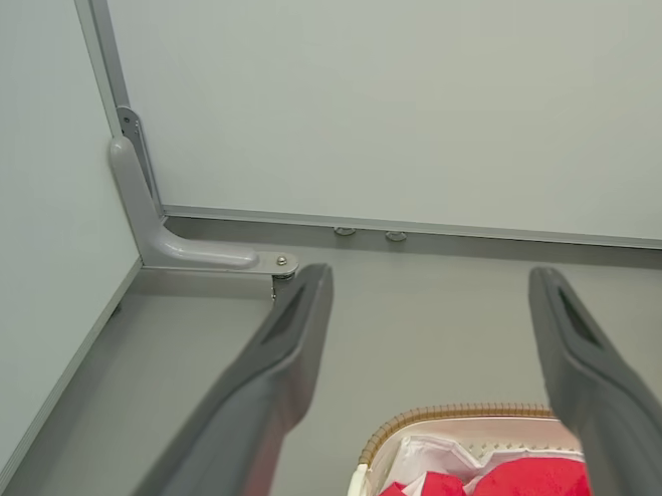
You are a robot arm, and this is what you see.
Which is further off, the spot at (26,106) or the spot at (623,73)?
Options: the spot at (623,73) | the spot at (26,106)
the spot at (623,73)

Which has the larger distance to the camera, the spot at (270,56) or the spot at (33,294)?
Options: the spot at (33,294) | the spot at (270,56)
the spot at (270,56)

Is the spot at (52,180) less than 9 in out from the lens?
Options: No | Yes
No

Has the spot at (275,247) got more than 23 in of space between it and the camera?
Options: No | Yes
Yes

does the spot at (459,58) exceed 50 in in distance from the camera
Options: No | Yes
No

